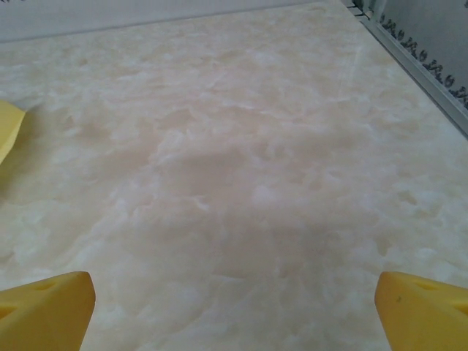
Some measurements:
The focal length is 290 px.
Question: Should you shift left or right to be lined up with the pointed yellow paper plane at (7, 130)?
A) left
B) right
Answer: A

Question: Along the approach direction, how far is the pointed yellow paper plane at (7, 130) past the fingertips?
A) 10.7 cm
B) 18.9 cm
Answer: B

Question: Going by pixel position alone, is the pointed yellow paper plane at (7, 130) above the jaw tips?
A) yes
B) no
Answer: A

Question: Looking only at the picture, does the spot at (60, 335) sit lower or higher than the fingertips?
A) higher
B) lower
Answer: B

